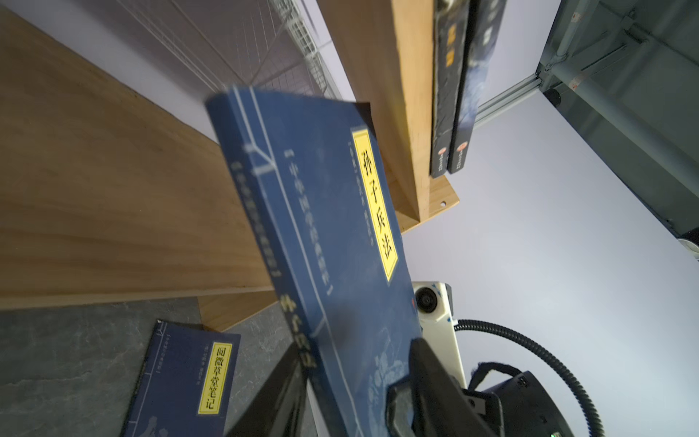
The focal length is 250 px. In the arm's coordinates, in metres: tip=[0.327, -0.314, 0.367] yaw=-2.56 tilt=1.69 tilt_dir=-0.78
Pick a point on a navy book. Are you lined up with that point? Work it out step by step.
Navy book: pixel (299, 148)
Going straight down, the gripper lands at: (347, 359)
Offset right in the picture ≈ -0.072 m
Offset up in the picture ≈ 0.009 m
Picture right, in the arm's axes = (cos(yaw), sin(yaw)) = (cos(-2.56), sin(-2.56)) = (-0.836, -0.549)
Picture up, in the arm's axes = (-sin(yaw), cos(yaw)) = (0.549, -0.836)
Move = offset right · picture right + offset up · picture up = -0.072 · (-0.836, -0.549) + 0.009 · (0.549, -0.836) = (0.065, 0.032) m
Target = tip + move = (0.327, -0.314) + (0.065, 0.032) = (0.392, -0.282) m
Length of the move = √(0.065² + 0.032²) = 0.072 m
Lined up (within 0.02 m)? 0.072 ≥ 0.02, so no
